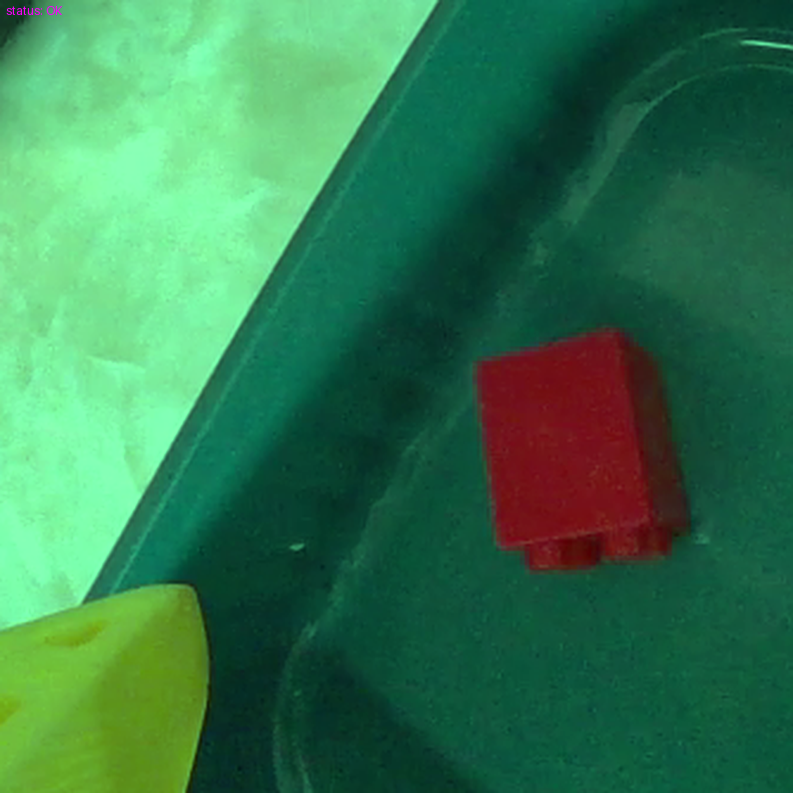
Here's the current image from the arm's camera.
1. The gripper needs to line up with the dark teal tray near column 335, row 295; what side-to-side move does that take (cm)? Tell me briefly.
Just about 3 cm to the left.
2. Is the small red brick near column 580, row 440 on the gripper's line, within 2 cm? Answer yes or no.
no
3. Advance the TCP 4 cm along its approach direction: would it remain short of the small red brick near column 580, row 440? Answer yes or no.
yes
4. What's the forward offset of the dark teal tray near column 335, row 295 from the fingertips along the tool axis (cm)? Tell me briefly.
10 cm from the fingertips.
